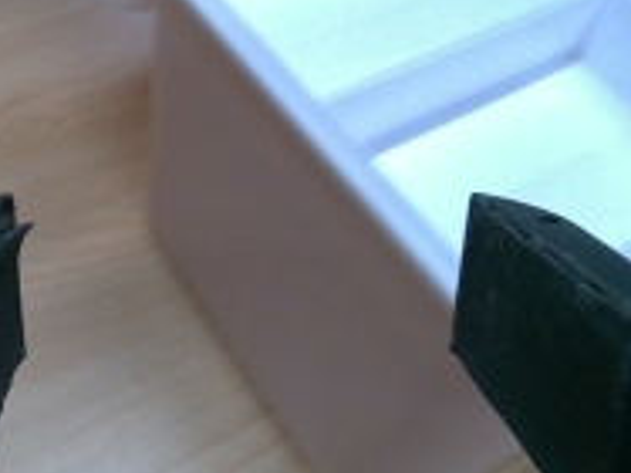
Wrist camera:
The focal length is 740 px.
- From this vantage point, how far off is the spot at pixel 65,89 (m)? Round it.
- 0.31 metres
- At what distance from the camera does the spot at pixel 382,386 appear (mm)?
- 198 millimetres
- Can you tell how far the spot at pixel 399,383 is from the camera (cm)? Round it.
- 19 centimetres
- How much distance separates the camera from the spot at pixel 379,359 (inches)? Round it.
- 8 inches
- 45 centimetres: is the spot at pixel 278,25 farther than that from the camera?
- no
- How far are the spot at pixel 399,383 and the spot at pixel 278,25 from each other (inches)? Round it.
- 4 inches
